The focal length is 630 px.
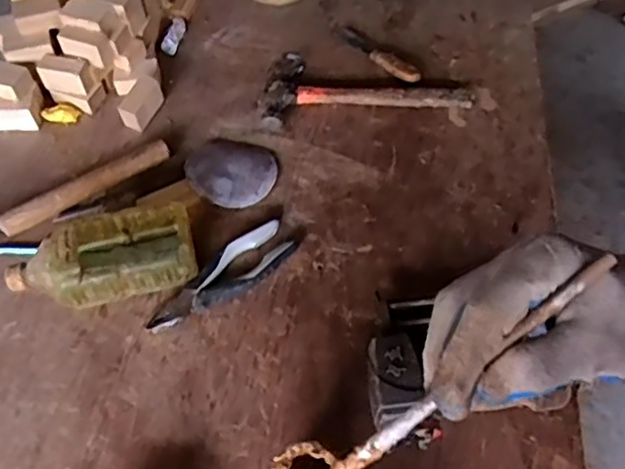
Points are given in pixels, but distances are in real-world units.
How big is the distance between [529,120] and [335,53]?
30.2cm

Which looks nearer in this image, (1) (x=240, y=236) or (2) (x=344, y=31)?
(1) (x=240, y=236)

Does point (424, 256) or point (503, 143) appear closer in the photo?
point (424, 256)

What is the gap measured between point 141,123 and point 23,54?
0.186 m

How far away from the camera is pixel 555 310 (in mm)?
326

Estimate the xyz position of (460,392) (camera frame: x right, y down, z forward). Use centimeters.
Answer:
(7.6, 8.1, 32.2)

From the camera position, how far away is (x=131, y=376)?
2.243 feet

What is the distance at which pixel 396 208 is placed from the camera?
31.50 inches

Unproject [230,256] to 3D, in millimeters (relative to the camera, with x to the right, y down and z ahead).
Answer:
(-98, 26, 744)

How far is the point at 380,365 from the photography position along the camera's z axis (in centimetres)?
62.7

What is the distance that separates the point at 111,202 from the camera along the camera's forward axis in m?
0.793

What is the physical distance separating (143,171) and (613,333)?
25.31 inches

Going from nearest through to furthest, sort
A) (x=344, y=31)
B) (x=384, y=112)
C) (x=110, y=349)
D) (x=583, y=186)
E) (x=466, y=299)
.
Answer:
(x=466, y=299) → (x=110, y=349) → (x=384, y=112) → (x=344, y=31) → (x=583, y=186)

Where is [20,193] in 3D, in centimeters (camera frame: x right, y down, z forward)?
(-38.3, -5.4, 82.1)

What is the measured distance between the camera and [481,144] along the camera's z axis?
848mm

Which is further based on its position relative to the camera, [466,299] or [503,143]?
[503,143]

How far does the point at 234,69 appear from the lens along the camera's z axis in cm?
93.3

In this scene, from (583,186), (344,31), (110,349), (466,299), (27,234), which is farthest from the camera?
(583,186)

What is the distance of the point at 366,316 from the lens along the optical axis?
709 millimetres

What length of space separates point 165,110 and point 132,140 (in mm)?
83

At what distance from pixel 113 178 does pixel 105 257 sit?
115mm

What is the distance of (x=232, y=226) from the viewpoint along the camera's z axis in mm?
778

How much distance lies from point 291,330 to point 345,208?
0.183 meters
